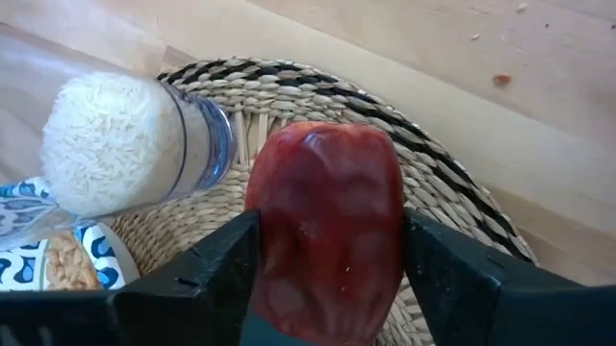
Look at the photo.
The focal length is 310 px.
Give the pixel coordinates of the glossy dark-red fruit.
(x=325, y=216)
